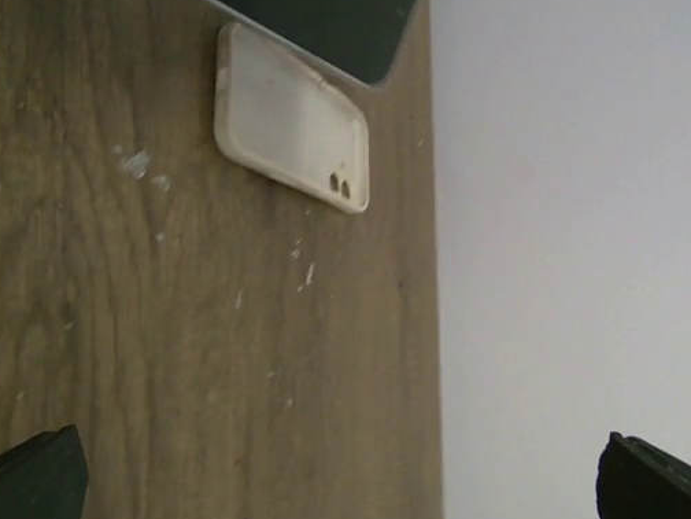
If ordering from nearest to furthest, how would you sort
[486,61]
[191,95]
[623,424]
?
[191,95] → [623,424] → [486,61]

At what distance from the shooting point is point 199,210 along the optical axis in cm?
26.1

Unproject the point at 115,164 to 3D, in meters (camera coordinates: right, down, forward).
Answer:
(-0.095, -0.039, 0.221)

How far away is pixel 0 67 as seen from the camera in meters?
0.183

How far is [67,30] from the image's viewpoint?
0.207 metres

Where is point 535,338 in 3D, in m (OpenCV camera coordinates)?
(0.188, 0.079, 0.530)

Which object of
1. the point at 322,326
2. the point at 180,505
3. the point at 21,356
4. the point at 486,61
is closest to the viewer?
the point at 21,356

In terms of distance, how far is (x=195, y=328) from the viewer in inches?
9.90

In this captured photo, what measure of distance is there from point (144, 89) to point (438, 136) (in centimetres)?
42.3

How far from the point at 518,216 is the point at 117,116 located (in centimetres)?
42.8

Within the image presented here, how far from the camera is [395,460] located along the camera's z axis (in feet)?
1.412

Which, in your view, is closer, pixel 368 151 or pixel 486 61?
pixel 368 151

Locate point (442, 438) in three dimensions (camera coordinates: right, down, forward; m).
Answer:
(0.103, 0.191, 0.564)

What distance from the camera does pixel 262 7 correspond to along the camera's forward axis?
6.16 inches

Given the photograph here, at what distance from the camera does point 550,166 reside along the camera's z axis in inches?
21.36

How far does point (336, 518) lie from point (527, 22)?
518mm

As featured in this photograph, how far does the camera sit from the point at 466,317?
567mm

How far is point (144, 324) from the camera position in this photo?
0.742ft

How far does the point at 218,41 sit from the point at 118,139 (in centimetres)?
9.3

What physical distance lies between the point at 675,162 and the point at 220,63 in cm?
41.9

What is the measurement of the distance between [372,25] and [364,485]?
0.313m

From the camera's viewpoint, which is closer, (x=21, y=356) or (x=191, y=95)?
(x=21, y=356)

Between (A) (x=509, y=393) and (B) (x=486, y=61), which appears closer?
(A) (x=509, y=393)
